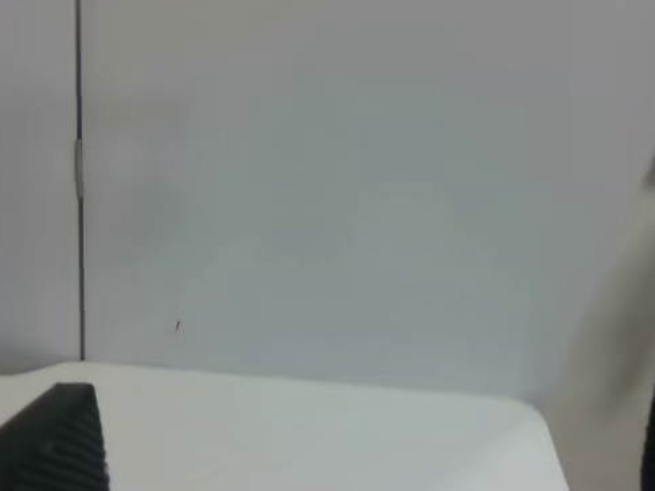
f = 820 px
the spot at (268, 327) distance from viewpoint ... 63.5 centimetres
sensor-to-spot at (437, 163) distance ... 55.0 centimetres
distance the spot at (80, 275) to the spot at (50, 301) ... 3.6 centimetres
range to the spot at (148, 455) ... 57.1 centimetres
shallower of the spot at (50, 301) and the spot at (252, 101) ... the spot at (252, 101)
the spot at (272, 456) depth ... 59.0 centimetres
3D distance between the spot at (268, 327) and the spot at (272, 456) ... 9.9 centimetres
